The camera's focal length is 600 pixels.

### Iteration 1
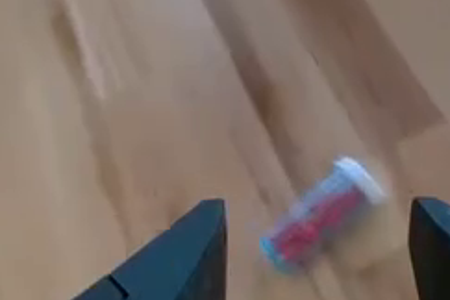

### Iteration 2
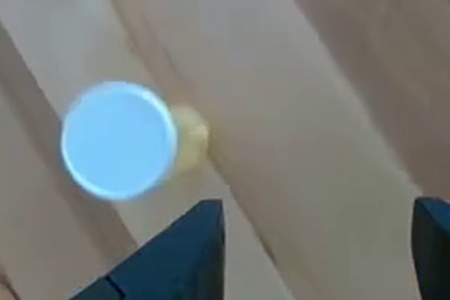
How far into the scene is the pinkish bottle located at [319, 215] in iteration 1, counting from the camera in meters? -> 0.294 meters
